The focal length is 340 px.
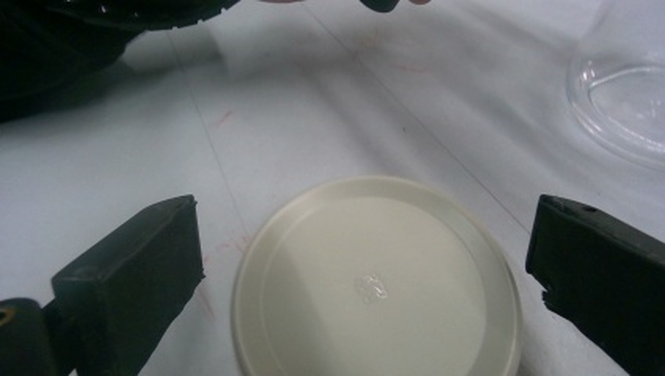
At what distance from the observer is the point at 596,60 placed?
178 millimetres

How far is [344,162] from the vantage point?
0.498ft

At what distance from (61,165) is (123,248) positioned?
0.457 feet

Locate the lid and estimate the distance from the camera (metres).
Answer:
[377, 289], 0.117 metres

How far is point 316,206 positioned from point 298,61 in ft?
0.332

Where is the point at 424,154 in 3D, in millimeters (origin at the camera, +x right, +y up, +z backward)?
(41, 15, -150)

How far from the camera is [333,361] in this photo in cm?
10.5

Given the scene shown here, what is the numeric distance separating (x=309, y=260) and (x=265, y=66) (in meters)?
0.125

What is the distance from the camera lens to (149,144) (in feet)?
0.551

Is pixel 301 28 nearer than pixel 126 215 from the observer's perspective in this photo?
No

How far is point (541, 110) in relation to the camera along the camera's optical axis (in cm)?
16.0

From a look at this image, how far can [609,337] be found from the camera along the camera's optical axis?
67 mm

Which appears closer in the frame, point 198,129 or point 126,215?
point 126,215

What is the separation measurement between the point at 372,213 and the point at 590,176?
0.090 metres

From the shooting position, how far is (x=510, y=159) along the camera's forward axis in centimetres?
14.5

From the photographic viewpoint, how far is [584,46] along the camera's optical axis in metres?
0.185

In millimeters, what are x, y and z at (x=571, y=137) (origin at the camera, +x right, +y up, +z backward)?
(106, 22, -149)

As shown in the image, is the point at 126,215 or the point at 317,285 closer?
the point at 317,285
